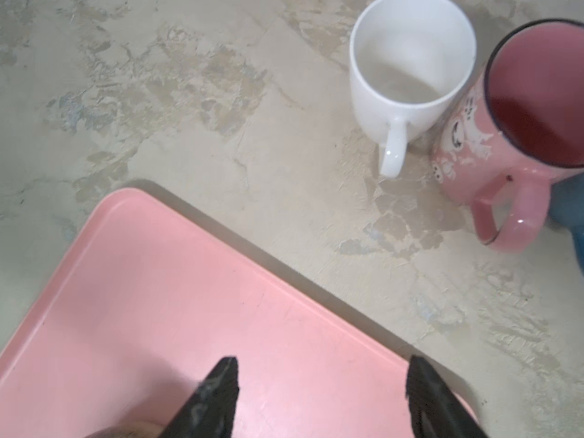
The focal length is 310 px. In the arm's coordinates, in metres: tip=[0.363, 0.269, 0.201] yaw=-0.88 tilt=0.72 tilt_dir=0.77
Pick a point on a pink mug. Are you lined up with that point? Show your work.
Pink mug: pixel (498, 132)
Going straight down, the gripper lands at: (332, 320)
Gap right in the image: about 0.097 m
Gap up in the image: about 0.104 m
Image right, in the arm's axes = (cos(yaw), sin(yaw)) = (cos(-0.88), sin(-0.88)) = (0.637, -0.771)
Image up, in the arm's axes = (-sin(yaw), cos(yaw)) = (0.771, 0.637)
Move = gap right * image right + gap up * image up = 0.097 * (0.637, -0.771) + 0.104 * (0.771, 0.637) = (0.142, -0.009) m
New position = tip + move = (0.363, 0.269) + (0.142, -0.009) = (0.505, 0.260) m
Length of the move = sqrt(0.142^2 + (-0.009)^2) = 0.142 m
Lined up (within 0.02 m)? 0.142 >= 0.02, so no
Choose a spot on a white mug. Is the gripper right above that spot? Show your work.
White mug: pixel (412, 38)
Going straight down, the gripper lands at: (332, 320)
Gap right in the image: about 0.066 m
Gap up in the image: about 0.202 m
Image right, in the arm's axes = (cos(yaw), sin(yaw)) = (cos(-0.88), sin(-0.88)) = (0.637, -0.771)
Image up, in the arm's axes = (-sin(yaw), cos(yaw)) = (0.771, 0.637)
Move = gap right * image right + gap up * image up = 0.066 * (0.637, -0.771) + 0.202 * (0.771, 0.637) = (0.198, 0.078) m
New position = tip + move = (0.363, 0.269) + (0.198, 0.078) = (0.561, 0.347) m
Length of the move = sqrt(0.198^2 + 0.078^2) = 0.213 m
Lined up (within 0.02 m)? 0.213 >= 0.02, so no
